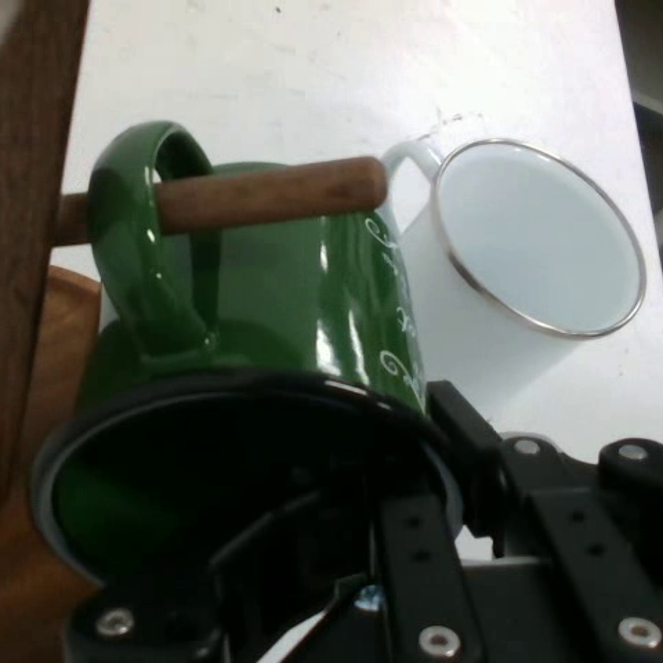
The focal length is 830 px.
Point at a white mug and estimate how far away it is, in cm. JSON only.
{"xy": [524, 258], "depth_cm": 33.3}
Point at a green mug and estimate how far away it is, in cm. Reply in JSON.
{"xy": [287, 311], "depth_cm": 15.0}
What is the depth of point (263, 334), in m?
0.144
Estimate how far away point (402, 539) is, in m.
0.116
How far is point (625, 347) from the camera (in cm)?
39.9
